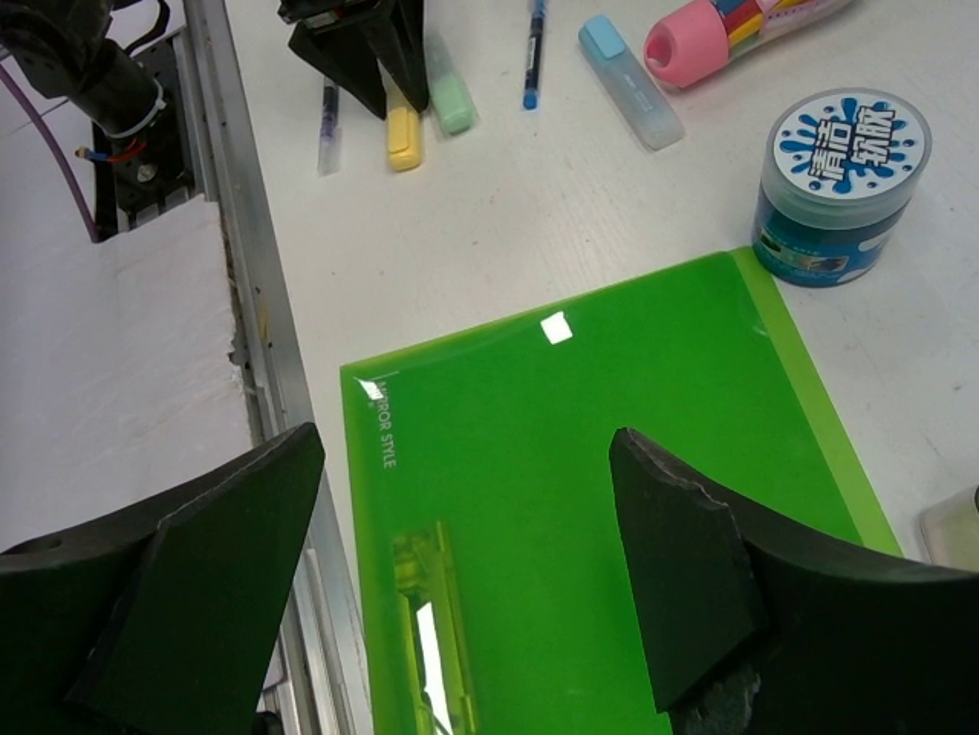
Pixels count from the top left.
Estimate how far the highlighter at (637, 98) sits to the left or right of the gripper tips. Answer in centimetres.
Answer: Right by 9.7 centimetres
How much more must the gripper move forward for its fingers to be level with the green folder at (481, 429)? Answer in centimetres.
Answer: 10.5 centimetres
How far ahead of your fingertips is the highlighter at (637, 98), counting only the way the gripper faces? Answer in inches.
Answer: 11.4 inches
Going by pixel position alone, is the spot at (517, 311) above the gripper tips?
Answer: Yes
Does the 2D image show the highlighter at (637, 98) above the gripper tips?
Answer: Yes
